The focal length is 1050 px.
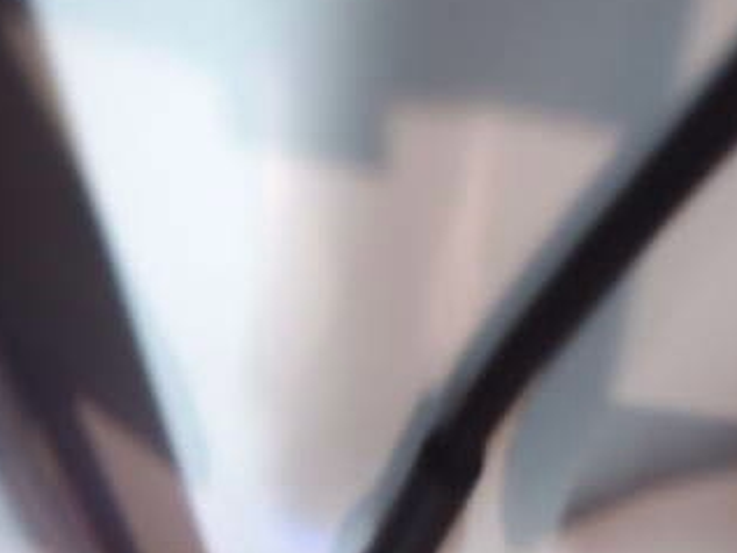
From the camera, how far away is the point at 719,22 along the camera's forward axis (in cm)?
5.6

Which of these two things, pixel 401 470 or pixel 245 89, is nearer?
pixel 245 89

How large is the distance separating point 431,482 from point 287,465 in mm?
16

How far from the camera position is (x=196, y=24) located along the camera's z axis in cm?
6.4

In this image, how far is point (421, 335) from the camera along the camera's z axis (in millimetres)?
85

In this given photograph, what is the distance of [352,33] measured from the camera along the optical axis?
6.2 centimetres

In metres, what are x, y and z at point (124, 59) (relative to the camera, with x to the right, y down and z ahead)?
(-0.015, -0.014, 0.068)

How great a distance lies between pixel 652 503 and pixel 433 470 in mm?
21

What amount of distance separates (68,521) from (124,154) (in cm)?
4.9

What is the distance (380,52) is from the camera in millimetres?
63

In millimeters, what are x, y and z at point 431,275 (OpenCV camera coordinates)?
(5, 0, 79)

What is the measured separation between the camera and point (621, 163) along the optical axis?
66 mm

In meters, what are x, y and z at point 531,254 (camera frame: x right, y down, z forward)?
(0.012, -0.002, 0.074)

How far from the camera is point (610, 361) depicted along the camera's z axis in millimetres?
83

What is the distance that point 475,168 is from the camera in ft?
0.226

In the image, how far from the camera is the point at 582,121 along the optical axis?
6.4 cm

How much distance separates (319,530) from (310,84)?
65 mm

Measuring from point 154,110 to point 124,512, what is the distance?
66mm

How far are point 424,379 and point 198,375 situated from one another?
21 millimetres

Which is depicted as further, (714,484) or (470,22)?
(714,484)

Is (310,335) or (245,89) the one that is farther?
(310,335)
